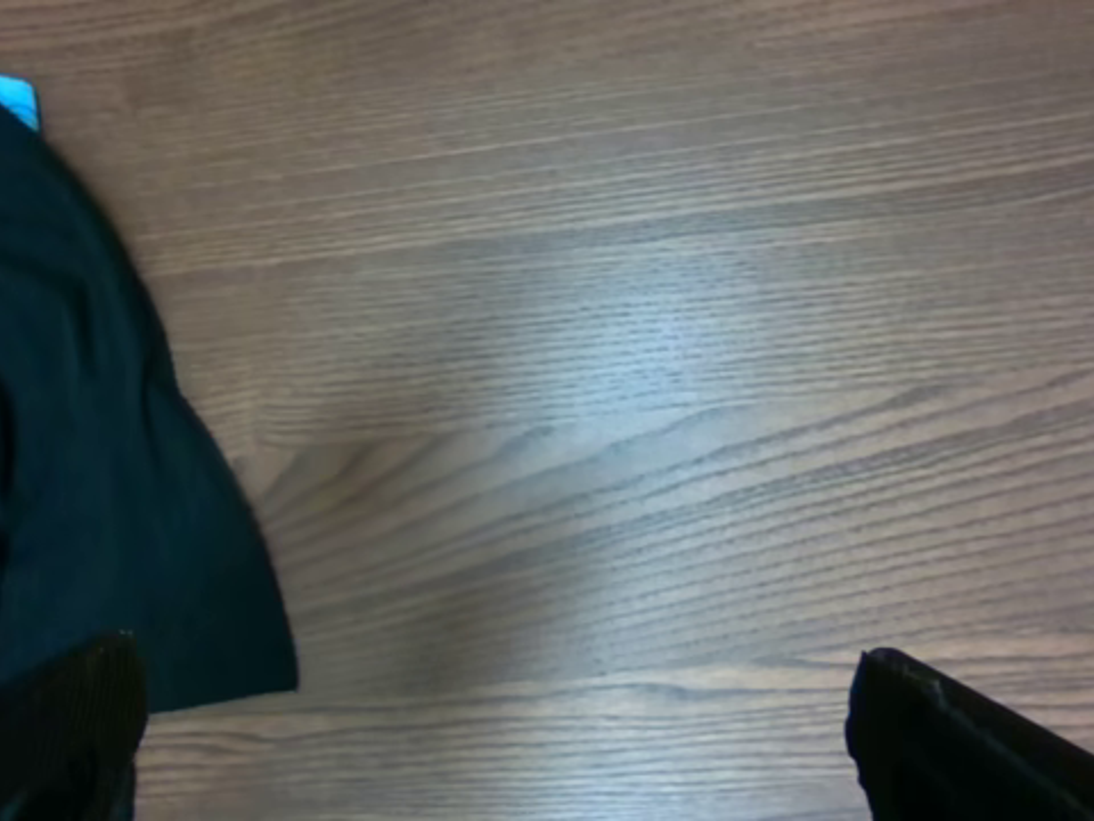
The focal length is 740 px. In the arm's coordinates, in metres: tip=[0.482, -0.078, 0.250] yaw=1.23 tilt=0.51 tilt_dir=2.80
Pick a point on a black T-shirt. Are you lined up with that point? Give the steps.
Black T-shirt: at (12, 516)
Where the gripper would land: (500, 513)
Gap right in the image ~ -0.221 m
Gap up in the image ~ -0.002 m
Image right, in the arm's axes = (cos(yaw), sin(yaw)) = (cos(1.23), sin(1.23)) = (0.334, 0.942)
Image up, in the arm's axes = (-sin(yaw), cos(yaw)) = (-0.942, 0.334)
Move = gap right * image right + gap up * image up = -0.221 * (0.334, 0.942) + (-0.002) * (-0.942, 0.334) = (-0.072, -0.209) m
New position = tip + move = (0.482, -0.078) + (-0.072, -0.209) = (0.410, -0.287) m
Distance to move = sqrt((-0.072)**2 + (-0.209)**2) = 0.221 m
Lined up (within 0.02 m)? 0.221 >= 0.02, so no
